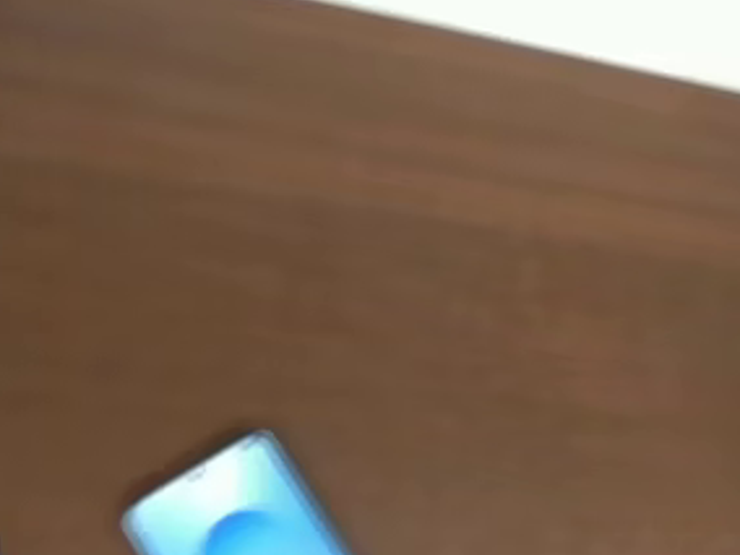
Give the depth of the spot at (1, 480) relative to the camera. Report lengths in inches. 14.9
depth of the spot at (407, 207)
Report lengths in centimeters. 49.9
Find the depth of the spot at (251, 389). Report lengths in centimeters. 42.5
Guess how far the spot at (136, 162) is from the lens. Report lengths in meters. 0.470
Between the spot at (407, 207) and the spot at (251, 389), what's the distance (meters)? 0.147
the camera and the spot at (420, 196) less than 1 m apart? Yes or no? Yes
